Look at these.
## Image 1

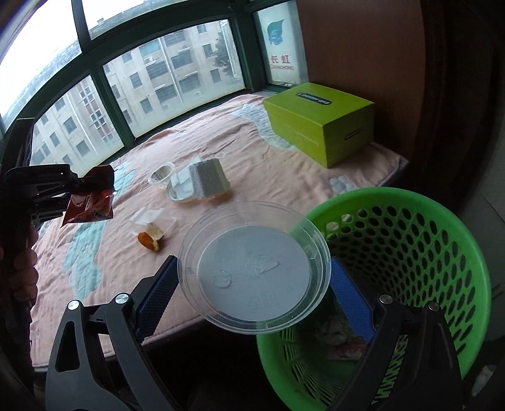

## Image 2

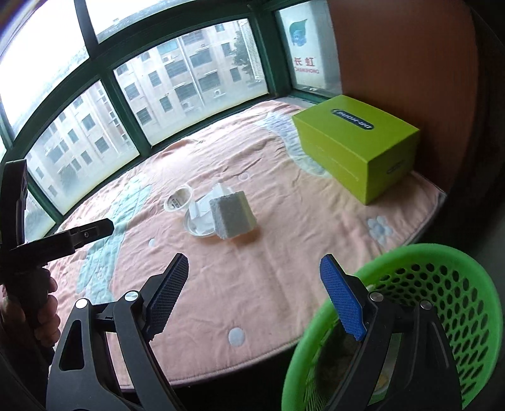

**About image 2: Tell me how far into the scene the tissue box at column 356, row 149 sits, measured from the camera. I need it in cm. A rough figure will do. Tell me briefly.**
23 cm from the camera.

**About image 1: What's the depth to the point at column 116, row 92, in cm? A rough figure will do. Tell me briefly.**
Close to 53 cm.

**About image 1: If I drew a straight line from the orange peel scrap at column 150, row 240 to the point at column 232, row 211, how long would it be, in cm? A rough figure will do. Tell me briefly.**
Around 21 cm.

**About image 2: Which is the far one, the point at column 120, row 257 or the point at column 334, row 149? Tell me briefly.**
Probably the point at column 120, row 257.

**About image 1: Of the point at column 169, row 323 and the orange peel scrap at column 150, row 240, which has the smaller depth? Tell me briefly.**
The point at column 169, row 323 is closer.

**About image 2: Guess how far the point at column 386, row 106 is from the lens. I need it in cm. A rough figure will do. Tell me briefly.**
Depth: 27 cm.

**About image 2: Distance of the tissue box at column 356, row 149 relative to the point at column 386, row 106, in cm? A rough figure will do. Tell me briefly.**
16 cm

